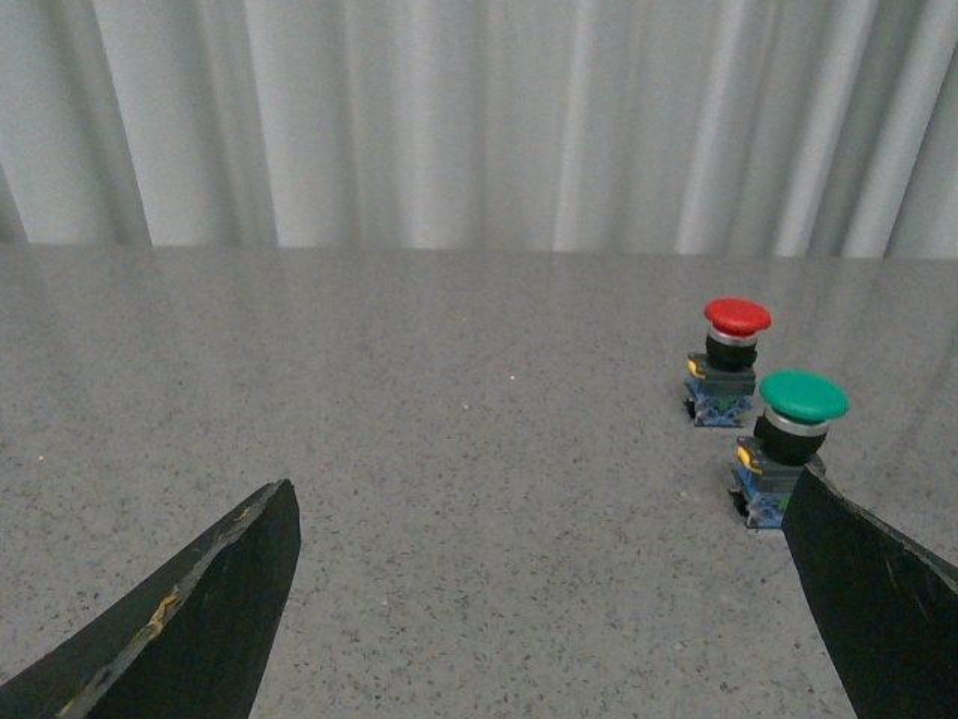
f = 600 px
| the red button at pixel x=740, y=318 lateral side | right |
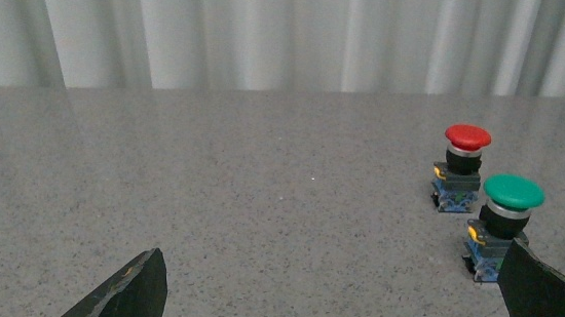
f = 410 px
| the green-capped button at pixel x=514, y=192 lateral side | right |
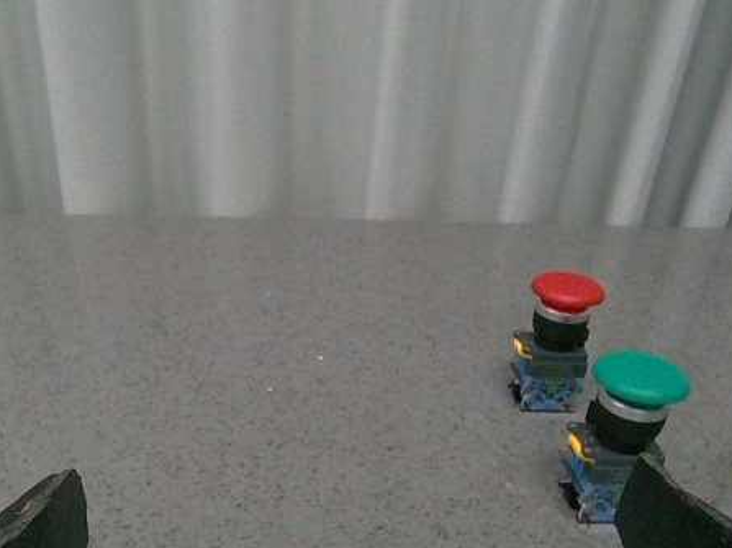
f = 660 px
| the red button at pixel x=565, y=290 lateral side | right |
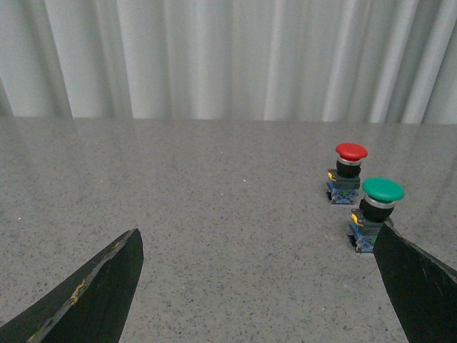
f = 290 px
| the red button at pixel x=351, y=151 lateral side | right |
